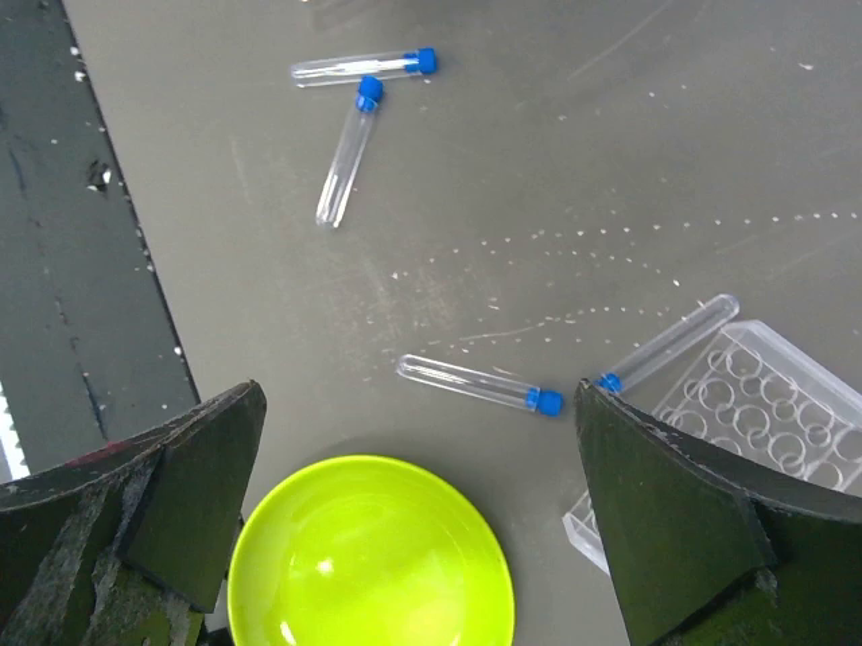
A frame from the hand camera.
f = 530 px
### So in this frame, is the gripper off to the left or the right of the lime-green plate located at (364, 551)?
right

### With the gripper heading straight on, would it miss the blue cap located at (369, 94) by more than 2.2 cm? Return a boolean.
true

### On the screen, to get to the blue cap located at (369, 94), which vertical direction does the lime-green plate located at (364, 551) need to take?
up

